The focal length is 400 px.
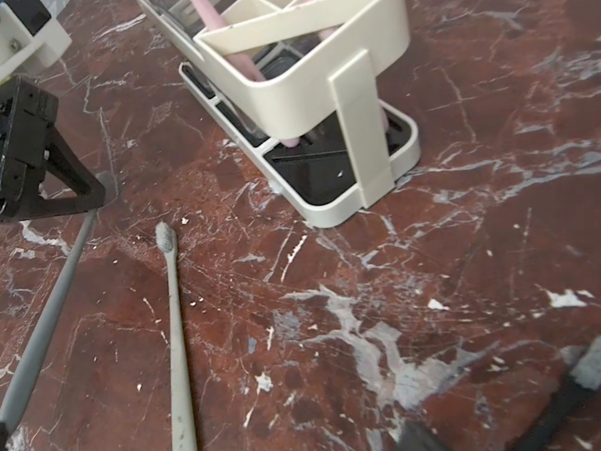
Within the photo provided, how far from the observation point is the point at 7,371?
27.3 cm

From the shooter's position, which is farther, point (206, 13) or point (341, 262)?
point (341, 262)

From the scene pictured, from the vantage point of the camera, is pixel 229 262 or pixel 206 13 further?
pixel 229 262

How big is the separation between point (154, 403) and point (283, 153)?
17.1 cm

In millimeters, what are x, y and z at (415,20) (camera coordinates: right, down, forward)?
(82, -145, 334)

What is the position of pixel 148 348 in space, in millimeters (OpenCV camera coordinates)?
(-100, 76, 254)

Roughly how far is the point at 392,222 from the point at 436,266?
3.3 cm

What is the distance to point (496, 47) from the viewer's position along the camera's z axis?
299 millimetres

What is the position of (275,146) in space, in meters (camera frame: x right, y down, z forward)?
(-0.020, -0.052, 0.289)

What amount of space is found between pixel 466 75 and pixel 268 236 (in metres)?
0.161

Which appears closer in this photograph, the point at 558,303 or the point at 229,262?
the point at 558,303

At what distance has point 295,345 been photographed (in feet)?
0.767

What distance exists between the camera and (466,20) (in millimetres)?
319

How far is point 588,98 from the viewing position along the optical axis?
0.869 feet

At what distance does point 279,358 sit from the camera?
0.762 feet

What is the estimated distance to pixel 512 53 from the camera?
0.294m

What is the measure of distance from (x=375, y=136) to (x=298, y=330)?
0.349 feet

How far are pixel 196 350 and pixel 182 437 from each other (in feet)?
0.155

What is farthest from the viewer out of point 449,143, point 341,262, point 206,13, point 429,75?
point 429,75

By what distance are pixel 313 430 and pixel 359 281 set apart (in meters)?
0.077

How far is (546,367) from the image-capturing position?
206 mm

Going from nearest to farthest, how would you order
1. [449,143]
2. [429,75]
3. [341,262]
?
[341,262] → [449,143] → [429,75]

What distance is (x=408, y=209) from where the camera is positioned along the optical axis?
0.846 ft
